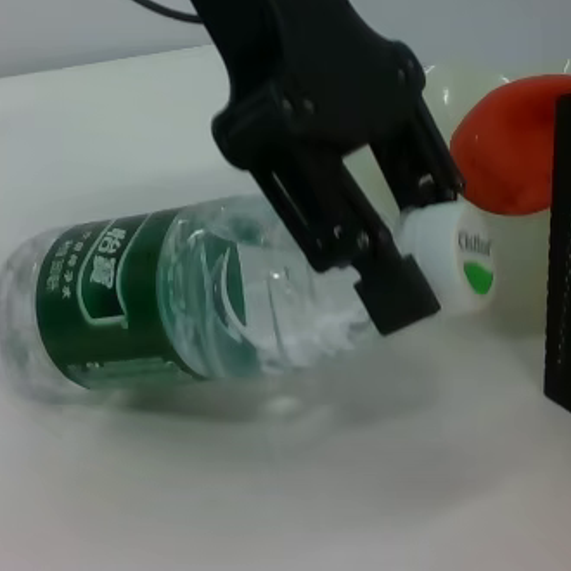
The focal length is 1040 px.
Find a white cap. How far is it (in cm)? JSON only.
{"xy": [447, 237], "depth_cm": 30.8}
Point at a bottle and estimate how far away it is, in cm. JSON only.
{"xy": [201, 293], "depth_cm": 32.2}
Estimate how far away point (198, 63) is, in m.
0.871
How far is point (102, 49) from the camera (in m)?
0.902
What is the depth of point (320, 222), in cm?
28.9
